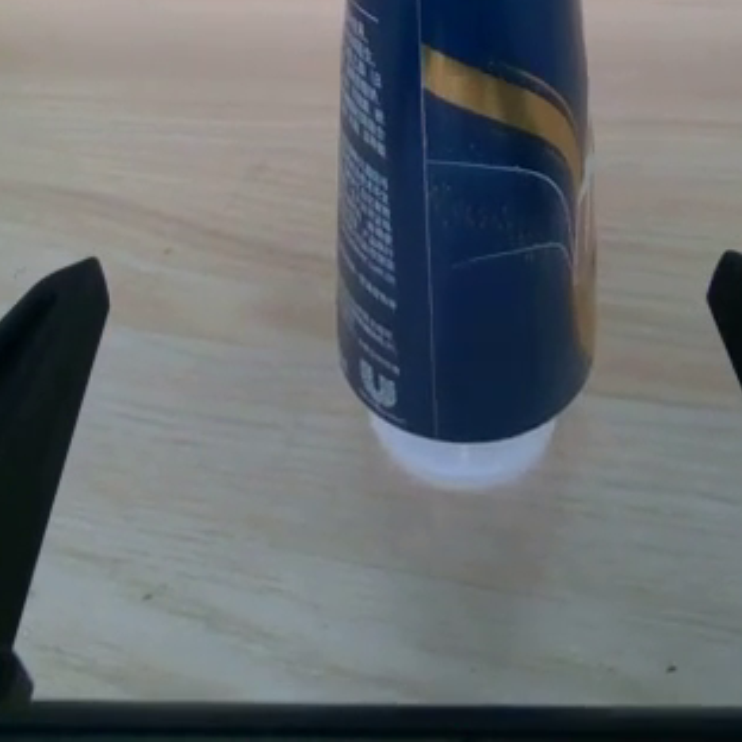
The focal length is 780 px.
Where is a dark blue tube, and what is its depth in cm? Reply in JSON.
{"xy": [467, 239], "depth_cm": 12.1}
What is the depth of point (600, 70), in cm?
31.5
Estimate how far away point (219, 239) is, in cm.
26.2
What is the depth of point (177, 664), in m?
0.163
